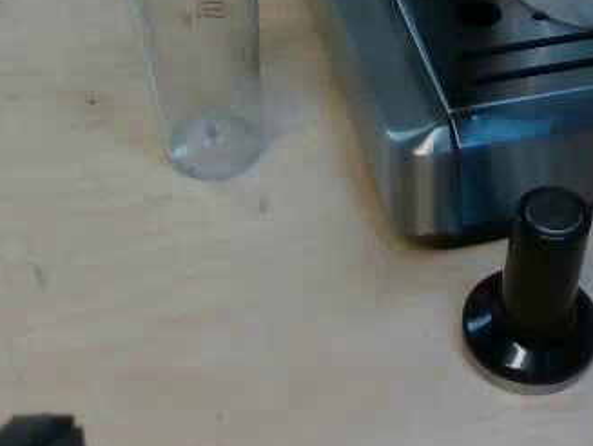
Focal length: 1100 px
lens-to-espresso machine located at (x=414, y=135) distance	39.2 centimetres
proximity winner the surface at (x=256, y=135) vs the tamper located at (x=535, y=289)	the tamper located at (x=535, y=289)
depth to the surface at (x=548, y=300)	35.6 centimetres
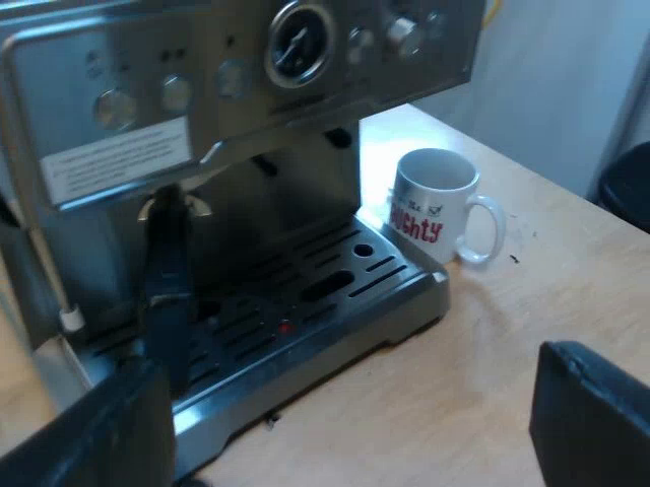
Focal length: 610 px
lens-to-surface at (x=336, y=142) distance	45.6 centimetres
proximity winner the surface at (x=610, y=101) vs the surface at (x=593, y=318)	the surface at (x=593, y=318)
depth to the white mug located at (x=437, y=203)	57.6 centimetres
